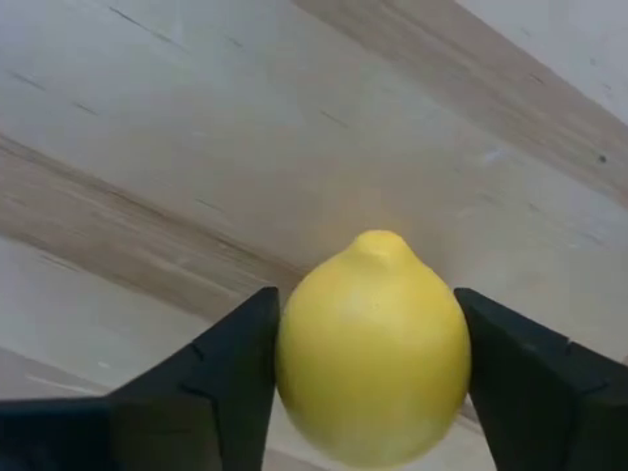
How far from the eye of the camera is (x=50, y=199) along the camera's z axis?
4.09 inches

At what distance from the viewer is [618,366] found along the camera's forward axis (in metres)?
0.064

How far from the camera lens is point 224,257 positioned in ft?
0.358

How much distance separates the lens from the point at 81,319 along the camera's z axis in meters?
0.114

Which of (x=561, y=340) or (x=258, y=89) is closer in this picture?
(x=561, y=340)

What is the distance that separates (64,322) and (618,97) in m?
0.150

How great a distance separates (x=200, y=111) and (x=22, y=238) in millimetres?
54

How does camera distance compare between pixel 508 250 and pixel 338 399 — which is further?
pixel 508 250

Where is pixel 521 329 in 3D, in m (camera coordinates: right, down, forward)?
(0.040, 0.018, 0.079)

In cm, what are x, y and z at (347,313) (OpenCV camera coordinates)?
(0.7, 1.5, 8.5)

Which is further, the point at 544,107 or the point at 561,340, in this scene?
the point at 544,107

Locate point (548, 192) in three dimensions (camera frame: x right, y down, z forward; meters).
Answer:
(0.060, -0.011, 0.105)

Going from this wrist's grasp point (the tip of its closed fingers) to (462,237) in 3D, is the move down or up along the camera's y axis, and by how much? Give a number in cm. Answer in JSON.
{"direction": "up", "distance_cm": 1.8}

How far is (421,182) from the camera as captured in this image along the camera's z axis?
0.104 meters

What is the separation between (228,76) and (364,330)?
0.062 m

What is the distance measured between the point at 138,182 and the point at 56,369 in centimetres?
5.9

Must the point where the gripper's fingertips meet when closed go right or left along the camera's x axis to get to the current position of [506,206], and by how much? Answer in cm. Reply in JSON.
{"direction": "right", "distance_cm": 3.2}

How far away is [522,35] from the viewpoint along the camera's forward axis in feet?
0.307

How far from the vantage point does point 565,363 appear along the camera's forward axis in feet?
0.214

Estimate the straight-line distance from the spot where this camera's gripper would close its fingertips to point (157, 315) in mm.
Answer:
58

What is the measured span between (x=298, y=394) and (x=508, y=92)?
83 mm

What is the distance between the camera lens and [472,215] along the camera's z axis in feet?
0.349

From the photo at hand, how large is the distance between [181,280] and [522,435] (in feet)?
0.275

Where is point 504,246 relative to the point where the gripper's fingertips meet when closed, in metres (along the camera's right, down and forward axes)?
(0.033, -0.016, 0.001)

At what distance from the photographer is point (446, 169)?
103 millimetres
